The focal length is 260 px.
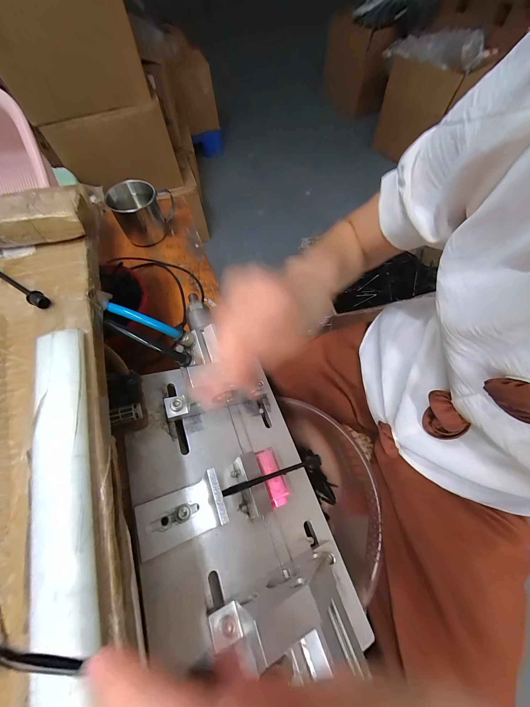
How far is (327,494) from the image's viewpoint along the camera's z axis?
513 millimetres

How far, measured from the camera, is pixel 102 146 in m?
1.031

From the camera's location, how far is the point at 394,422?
0.363m

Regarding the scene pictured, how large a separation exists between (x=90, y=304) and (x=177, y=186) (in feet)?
4.799

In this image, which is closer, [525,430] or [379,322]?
[525,430]

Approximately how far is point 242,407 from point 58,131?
52.32 inches

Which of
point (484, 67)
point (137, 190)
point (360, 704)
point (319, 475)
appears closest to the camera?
point (360, 704)

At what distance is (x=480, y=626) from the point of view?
10.57 inches

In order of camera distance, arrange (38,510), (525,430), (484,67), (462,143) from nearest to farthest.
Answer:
(38,510) < (462,143) < (525,430) < (484,67)

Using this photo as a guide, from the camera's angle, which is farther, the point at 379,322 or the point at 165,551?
the point at 379,322

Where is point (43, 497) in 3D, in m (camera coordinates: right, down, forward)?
(-0.113, 0.074, 0.131)

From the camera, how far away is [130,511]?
0.661ft

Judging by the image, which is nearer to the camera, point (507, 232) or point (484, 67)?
point (507, 232)

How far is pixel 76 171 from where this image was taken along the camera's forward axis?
113.1cm

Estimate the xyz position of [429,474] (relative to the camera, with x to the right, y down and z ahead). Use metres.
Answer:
(0.227, 0.168, 0.355)

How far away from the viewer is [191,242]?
0.440 m

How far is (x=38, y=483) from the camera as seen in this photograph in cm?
13.4

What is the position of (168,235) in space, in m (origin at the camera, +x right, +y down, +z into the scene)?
(-0.171, -0.208, 0.453)

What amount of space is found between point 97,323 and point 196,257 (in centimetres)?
26.1

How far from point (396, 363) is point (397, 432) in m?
0.103

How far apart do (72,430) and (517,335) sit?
303 millimetres

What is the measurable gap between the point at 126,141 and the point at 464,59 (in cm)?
176.4

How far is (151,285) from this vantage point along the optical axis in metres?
0.402
